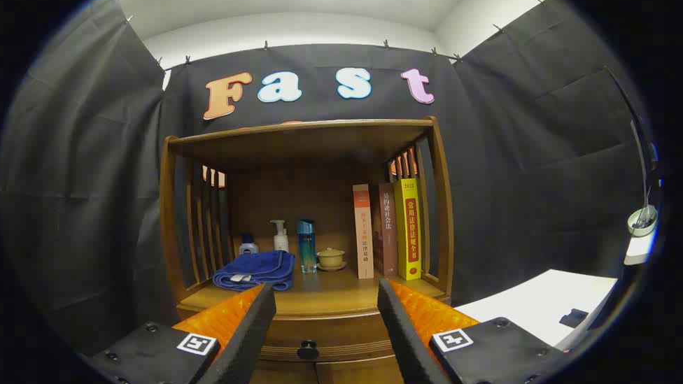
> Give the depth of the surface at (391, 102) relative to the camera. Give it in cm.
125.9 cm
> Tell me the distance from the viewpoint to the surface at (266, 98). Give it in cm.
119.9 cm
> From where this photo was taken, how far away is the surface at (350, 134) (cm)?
50.7 cm
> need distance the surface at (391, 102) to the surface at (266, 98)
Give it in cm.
74.4 cm
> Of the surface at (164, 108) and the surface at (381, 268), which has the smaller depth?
the surface at (381, 268)
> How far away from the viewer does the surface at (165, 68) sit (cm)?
118.3 cm
